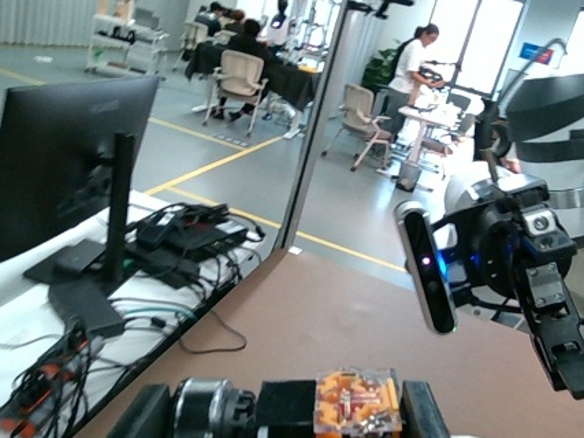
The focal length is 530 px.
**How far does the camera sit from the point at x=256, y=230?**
About 144.9 centimeters.

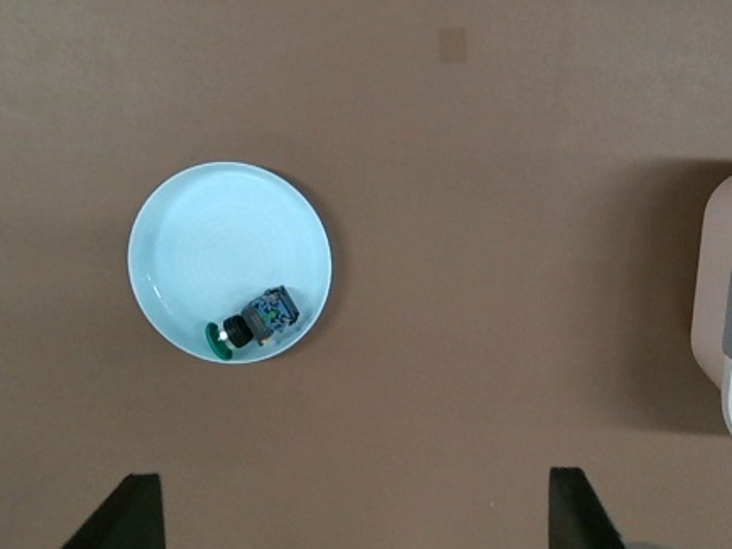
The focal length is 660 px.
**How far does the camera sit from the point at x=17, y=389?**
About 66.5 centimeters.

